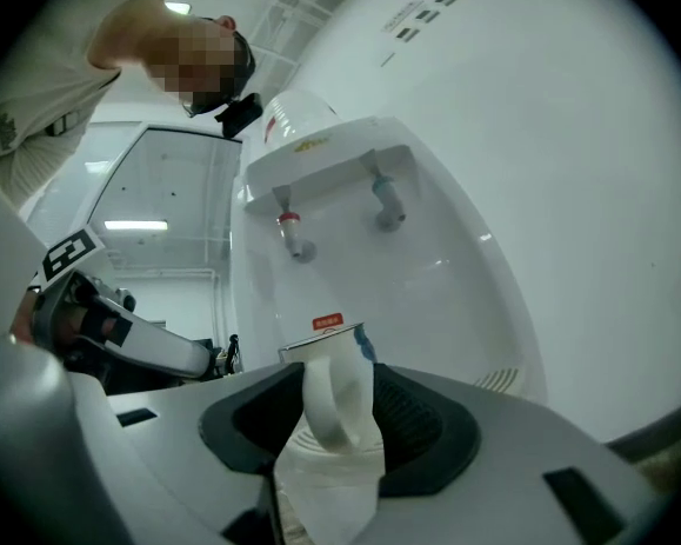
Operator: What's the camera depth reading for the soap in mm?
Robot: The camera can't see the soap from here.
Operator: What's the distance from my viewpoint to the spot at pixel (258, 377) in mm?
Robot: 77 millimeters.
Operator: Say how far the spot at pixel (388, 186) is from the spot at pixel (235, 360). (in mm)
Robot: 3807 millimeters.
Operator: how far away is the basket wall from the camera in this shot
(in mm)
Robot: The camera can't see the basket wall from here.
